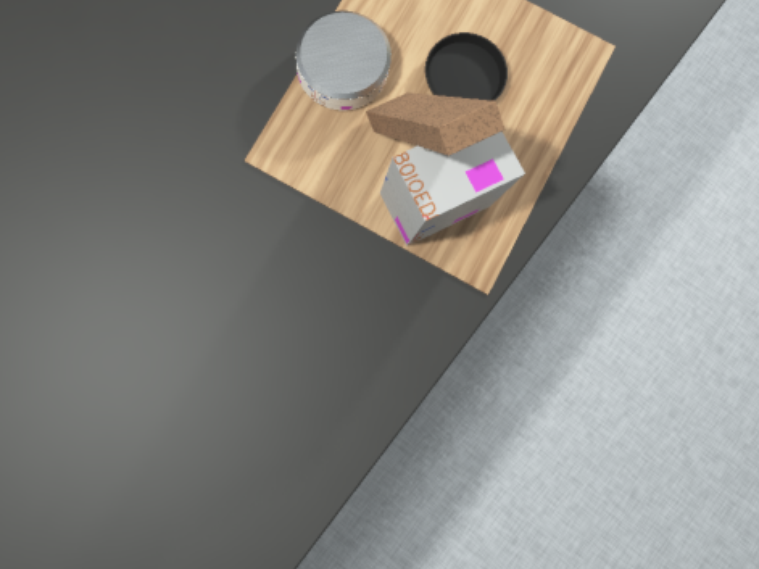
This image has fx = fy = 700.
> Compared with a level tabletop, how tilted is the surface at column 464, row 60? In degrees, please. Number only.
0
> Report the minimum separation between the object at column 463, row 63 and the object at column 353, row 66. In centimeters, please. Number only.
3.3
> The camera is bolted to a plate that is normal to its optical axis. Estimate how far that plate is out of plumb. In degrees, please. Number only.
82
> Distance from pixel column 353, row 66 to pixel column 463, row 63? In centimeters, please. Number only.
11.1
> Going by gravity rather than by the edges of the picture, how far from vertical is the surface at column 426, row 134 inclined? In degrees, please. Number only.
0
